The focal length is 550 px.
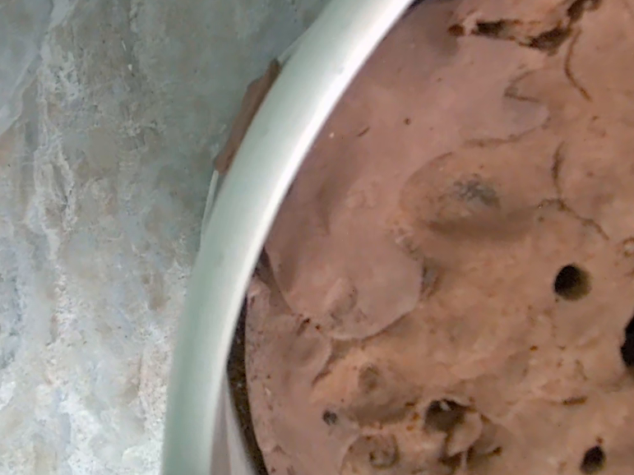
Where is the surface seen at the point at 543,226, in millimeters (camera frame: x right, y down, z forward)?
(45, -3, 128)

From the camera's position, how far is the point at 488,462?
0.14 meters

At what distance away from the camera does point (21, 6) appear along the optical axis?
0.22m

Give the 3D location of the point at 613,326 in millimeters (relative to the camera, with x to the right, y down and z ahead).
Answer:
(61, 17, 135)

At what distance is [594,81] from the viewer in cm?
12.3

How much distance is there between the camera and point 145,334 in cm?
24.7

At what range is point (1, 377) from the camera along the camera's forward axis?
0.24 meters

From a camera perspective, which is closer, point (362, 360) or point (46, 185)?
point (362, 360)

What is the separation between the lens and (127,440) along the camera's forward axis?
254 mm

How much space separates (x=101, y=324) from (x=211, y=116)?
10.3cm

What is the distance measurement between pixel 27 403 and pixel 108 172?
0.366 ft

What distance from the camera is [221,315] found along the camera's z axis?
0.249 feet

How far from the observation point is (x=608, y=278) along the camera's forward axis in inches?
5.19

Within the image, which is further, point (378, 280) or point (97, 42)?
point (97, 42)

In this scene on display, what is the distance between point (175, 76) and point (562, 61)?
157 mm

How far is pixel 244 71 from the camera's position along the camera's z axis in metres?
0.23

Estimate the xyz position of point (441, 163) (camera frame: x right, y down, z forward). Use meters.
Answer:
(0.025, -0.015, 0.123)

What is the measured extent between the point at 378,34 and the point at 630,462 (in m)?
0.12

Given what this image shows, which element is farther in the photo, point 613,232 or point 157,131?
point 157,131

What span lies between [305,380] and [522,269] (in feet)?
0.17

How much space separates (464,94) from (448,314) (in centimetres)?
4.4
